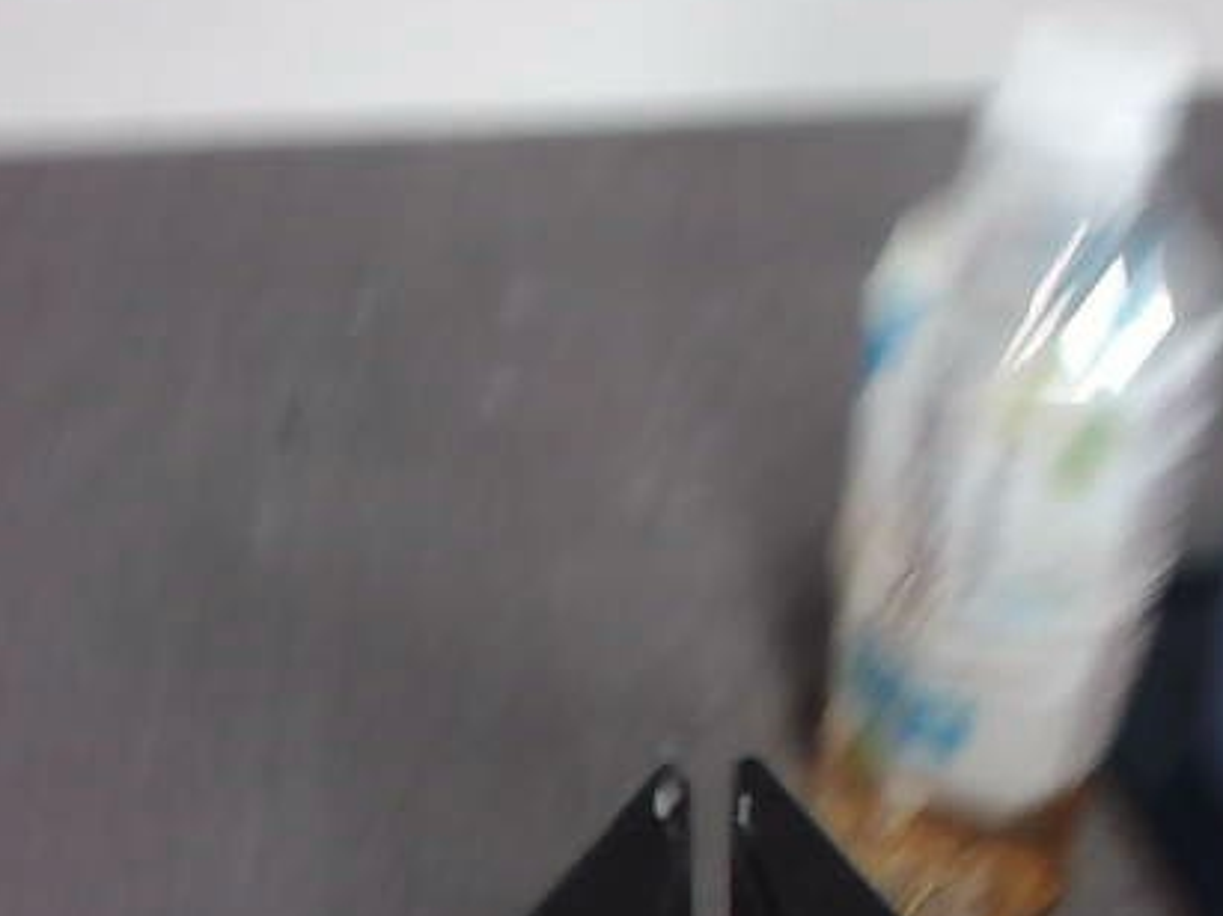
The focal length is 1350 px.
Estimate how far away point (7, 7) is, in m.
0.637
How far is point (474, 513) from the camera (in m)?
0.457
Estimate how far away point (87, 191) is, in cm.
63.5
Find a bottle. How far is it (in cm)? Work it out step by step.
Location: (1051, 307)
Endpoints: (855, 432), (1182, 522)
Span in pixels = √((1182 − 855)² + (522 − 432)²) = 339 px
Physical span ≈ 6.3 cm
Distance = focal length × physical span ÷ span in pixels = 1350 × 6.3 ÷ 339 = 25.1 cm
